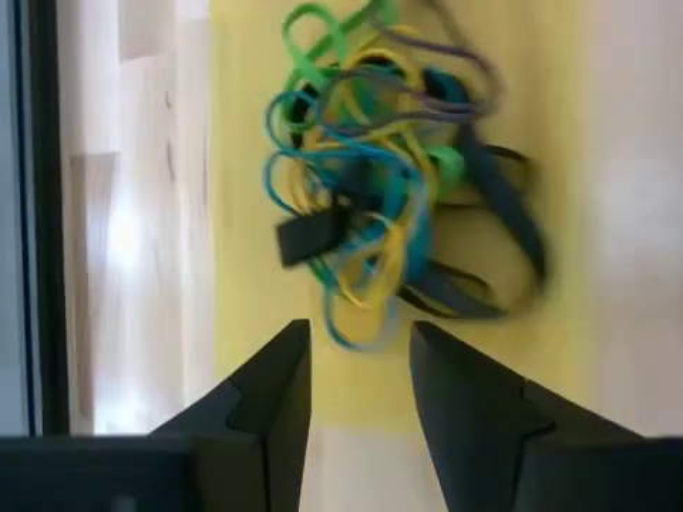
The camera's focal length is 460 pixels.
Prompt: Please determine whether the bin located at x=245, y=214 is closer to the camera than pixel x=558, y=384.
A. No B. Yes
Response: A

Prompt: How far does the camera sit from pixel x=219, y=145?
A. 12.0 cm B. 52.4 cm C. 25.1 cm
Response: C

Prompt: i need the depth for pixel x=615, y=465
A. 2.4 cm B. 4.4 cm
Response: B

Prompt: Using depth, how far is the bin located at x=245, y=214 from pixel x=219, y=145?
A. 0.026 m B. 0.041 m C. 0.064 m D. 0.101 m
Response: B

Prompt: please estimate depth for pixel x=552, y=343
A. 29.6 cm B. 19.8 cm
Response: B

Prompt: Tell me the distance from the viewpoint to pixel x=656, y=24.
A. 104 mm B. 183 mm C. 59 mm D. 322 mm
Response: B

